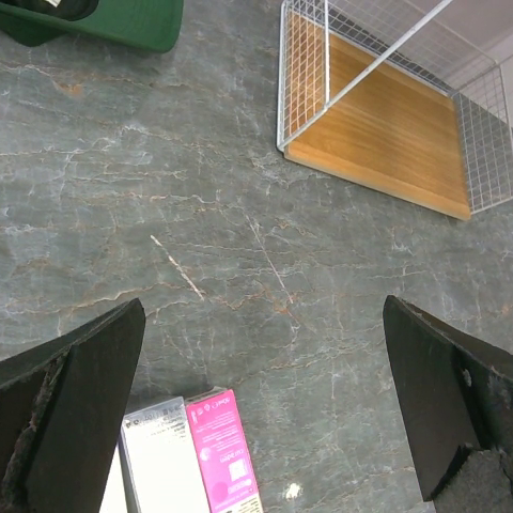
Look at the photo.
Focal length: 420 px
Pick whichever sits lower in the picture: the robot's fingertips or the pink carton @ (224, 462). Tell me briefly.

The pink carton @ (224, 462) is lower in the picture.

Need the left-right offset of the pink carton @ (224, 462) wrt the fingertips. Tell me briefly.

It comes to 29 millimetres to the left.

